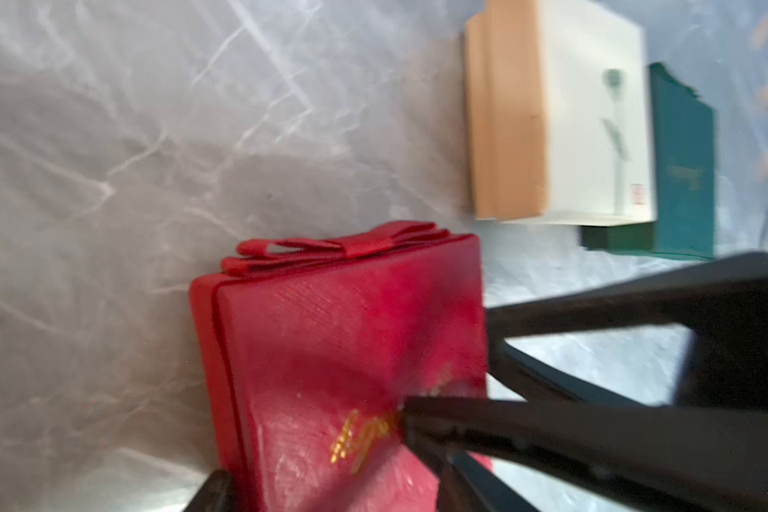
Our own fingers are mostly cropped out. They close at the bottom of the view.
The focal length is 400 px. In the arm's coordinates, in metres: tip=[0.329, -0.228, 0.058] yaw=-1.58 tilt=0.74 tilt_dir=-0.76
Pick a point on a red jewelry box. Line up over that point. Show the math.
Red jewelry box: pixel (341, 325)
Where the gripper would land: (337, 486)
Error right in the picture ≈ 0.000 m
Error up in the picture ≈ 0.037 m
Picture right, in the arm's axes = (cos(yaw), sin(yaw)) = (cos(-1.58), sin(-1.58)) = (-0.009, -1.000)
Picture up, in the arm's axes = (-sin(yaw), cos(yaw)) = (1.000, -0.009)
Move = error right × picture right + error up × picture up = 0.000 × (-0.009, -1.000) + 0.037 × (1.000, -0.009) = (0.037, 0.000) m
New position = tip + move = (0.329, -0.228) + (0.037, 0.000) = (0.366, -0.228) m
Length of the move = √(0.037² + 0.000²) = 0.037 m
Lined up before moving (within 0.02 m)? 0.037 ≥ 0.02, so no
